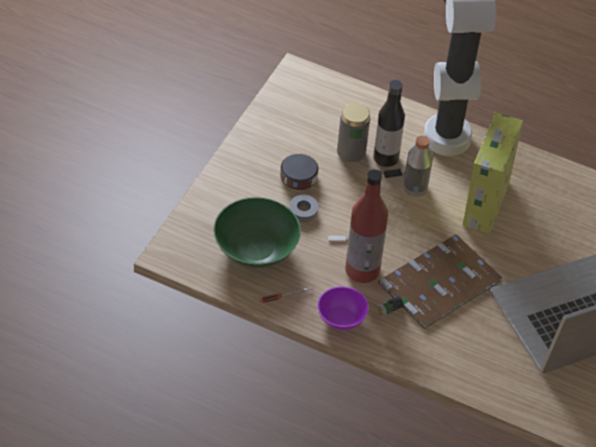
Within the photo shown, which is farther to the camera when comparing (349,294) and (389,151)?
(389,151)

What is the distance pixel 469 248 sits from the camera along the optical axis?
366.2cm

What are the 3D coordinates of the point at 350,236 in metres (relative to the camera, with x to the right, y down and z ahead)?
(0.109, 0.026, 3.517)

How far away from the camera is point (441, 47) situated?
5091 mm

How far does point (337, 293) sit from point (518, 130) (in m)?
0.527

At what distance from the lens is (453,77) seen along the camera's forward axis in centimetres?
368.9

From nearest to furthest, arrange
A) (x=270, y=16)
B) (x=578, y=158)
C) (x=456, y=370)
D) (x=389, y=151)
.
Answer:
(x=456, y=370), (x=389, y=151), (x=578, y=158), (x=270, y=16)

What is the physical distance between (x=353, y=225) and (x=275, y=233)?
9.54 inches

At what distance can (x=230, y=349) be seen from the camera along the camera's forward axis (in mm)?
4325

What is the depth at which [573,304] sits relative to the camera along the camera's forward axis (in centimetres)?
357.2

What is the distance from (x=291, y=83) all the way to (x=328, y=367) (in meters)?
0.774

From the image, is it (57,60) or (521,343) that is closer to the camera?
(521,343)

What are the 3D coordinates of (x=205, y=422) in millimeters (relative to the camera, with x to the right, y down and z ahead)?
(-228, 489, 4178)

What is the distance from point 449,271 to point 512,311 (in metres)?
0.164

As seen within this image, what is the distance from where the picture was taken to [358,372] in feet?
14.108

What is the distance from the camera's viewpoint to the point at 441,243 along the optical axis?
3666 mm

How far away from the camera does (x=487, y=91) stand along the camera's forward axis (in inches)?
195.97
